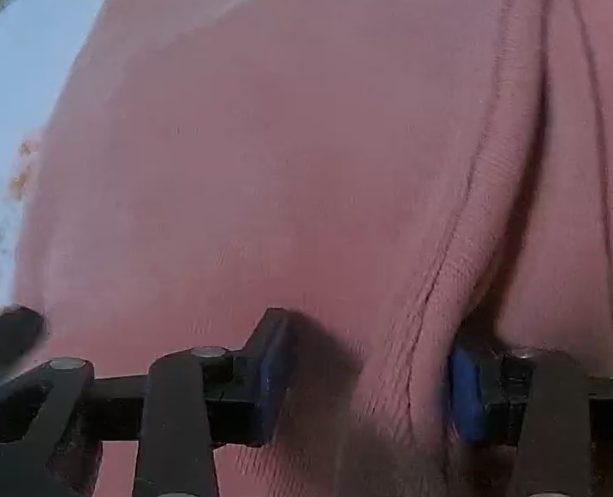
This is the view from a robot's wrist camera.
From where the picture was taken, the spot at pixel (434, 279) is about 13 cm away.
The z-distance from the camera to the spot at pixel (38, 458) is 7 cm.
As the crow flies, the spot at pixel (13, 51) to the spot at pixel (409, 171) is 55 cm.
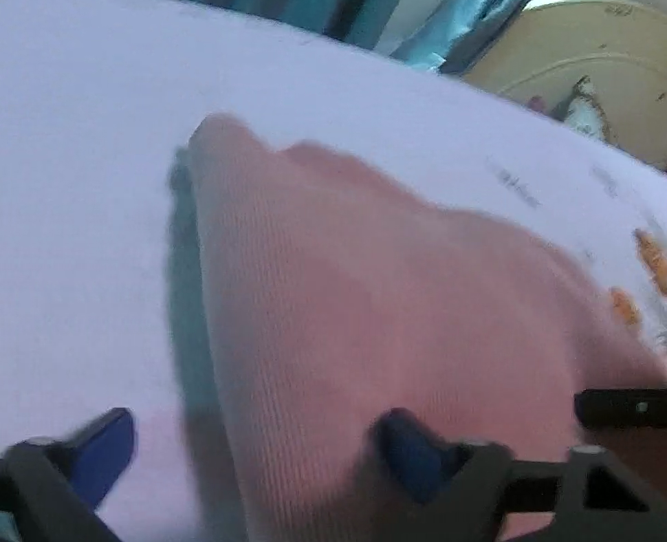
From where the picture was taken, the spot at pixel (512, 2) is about 123 cm away.
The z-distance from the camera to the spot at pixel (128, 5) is 32 cm.
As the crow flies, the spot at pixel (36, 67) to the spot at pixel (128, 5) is 13 cm.
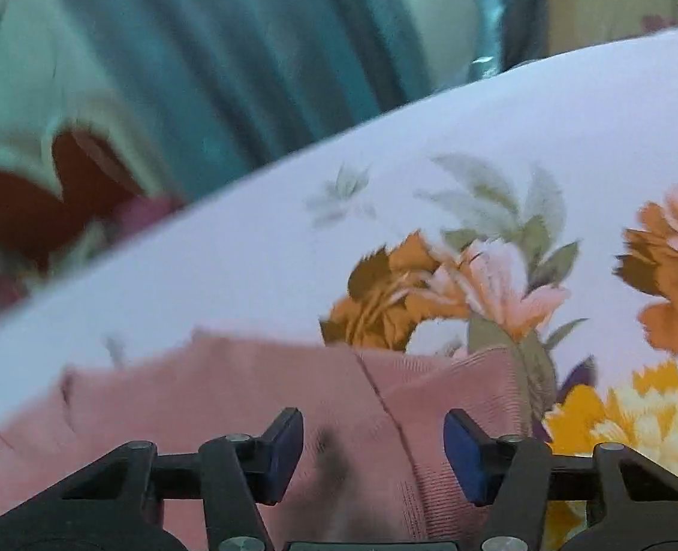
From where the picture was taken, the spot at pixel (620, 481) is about 6 cm away.
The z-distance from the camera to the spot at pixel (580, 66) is 34 cm.
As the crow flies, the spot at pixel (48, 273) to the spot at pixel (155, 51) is 95 cm.
